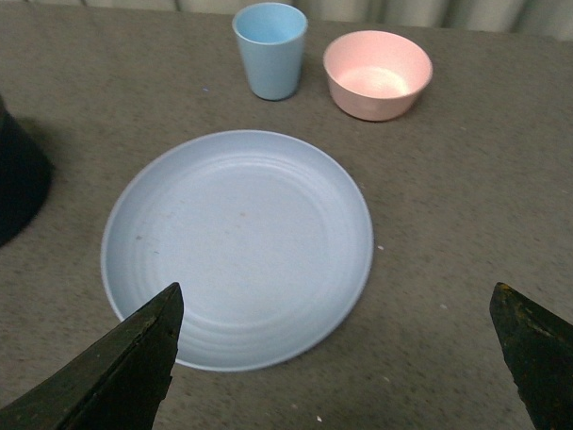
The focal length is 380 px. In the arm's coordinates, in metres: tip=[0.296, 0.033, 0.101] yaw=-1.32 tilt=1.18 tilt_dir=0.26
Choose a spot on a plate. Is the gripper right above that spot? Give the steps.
Plate: pixel (247, 217)
Going straight down, the gripper lands at: (307, 418)
Gap right in the image ≈ -0.055 m
Gap up in the image ≈ 0.160 m
Image right, in the arm's axes = (cos(yaw), sin(yaw)) = (cos(-1.32), sin(-1.32)) = (0.248, -0.969)
Image up, in the arm's axes = (-sin(yaw), cos(yaw)) = (0.969, 0.248)
Move = gap right × image right + gap up × image up = -0.055 × (0.248, -0.969) + 0.160 × (0.969, 0.248) = (0.141, 0.093) m
New position = tip + move = (0.296, 0.033) + (0.141, 0.093) = (0.437, 0.126) m
Distance to move = √(0.141² + 0.093²) = 0.169 m
Lined up (within 0.02 m)? 0.169 ≥ 0.02, so no
